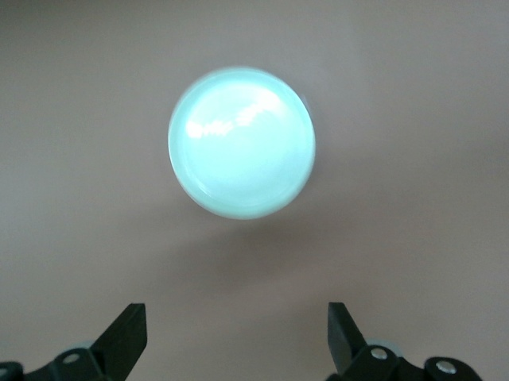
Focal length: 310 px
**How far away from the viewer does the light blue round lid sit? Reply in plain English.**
Roughly 39.5 cm.

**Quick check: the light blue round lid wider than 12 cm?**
yes

